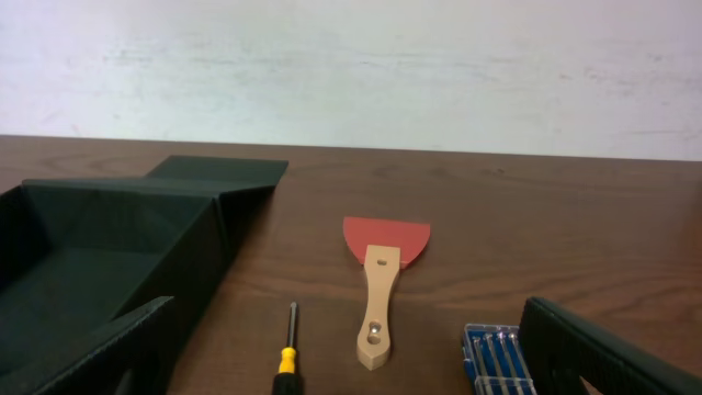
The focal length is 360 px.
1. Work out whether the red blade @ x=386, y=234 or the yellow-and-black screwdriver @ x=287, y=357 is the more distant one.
The red blade.
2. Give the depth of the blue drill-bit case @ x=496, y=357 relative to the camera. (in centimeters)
25.2 centimetres.
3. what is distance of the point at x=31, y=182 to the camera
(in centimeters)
32.9 centimetres.
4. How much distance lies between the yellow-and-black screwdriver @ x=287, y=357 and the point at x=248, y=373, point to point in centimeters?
3.2 centimetres.
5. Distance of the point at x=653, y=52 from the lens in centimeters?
47.7 centimetres.
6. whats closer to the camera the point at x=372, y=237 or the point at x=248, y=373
The point at x=248, y=373.
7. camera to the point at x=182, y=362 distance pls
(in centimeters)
26.3 centimetres.
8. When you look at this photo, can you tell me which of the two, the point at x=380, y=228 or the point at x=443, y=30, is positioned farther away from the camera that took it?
The point at x=443, y=30.
